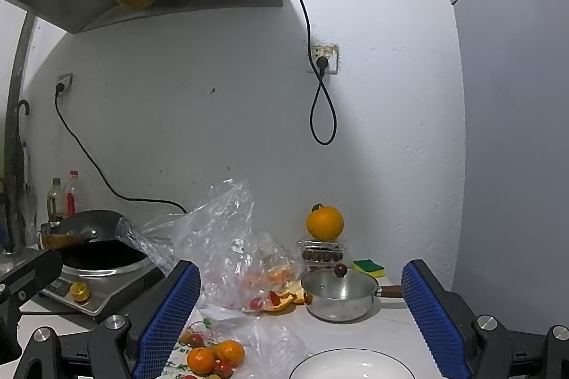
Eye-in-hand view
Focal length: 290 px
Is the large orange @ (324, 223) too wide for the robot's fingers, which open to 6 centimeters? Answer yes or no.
yes
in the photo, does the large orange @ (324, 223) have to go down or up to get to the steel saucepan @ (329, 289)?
down
